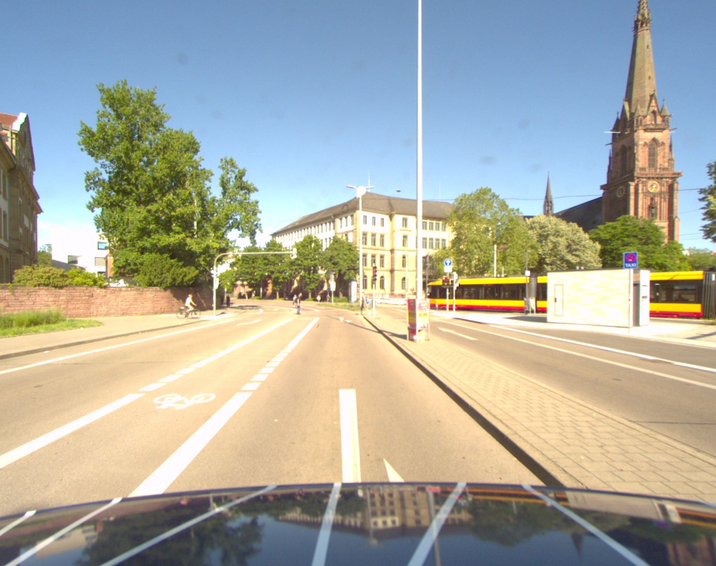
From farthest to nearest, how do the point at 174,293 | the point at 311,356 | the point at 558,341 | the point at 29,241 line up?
the point at 29,241 → the point at 174,293 → the point at 558,341 → the point at 311,356

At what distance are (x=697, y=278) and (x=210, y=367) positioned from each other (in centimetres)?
3013

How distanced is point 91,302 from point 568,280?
29972 millimetres

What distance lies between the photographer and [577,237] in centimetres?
7167

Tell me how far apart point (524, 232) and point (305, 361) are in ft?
209

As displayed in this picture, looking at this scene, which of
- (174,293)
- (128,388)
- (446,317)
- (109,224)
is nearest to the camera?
(128,388)

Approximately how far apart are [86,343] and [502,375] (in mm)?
14052

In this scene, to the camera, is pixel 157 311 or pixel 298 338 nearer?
pixel 298 338

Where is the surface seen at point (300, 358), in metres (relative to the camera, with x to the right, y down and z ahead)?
(-1.57, 2.05, 9.77)

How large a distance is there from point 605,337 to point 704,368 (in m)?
5.95

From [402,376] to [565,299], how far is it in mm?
16038

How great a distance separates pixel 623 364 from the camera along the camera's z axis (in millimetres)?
9262

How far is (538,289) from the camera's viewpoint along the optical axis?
3279 cm

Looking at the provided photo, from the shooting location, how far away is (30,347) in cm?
1150

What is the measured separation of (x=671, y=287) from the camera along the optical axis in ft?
84.7

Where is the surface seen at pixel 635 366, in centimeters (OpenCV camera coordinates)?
(656, 200, 902)

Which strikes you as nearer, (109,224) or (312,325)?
(312,325)

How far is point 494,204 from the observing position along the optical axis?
2675 inches

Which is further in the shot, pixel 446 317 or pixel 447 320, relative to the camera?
pixel 446 317

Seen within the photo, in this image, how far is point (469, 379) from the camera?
6.54m

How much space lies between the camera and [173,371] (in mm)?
8313

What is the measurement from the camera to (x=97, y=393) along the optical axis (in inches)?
250

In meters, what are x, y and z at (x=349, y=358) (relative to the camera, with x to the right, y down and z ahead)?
(-0.24, 2.00, 9.60)
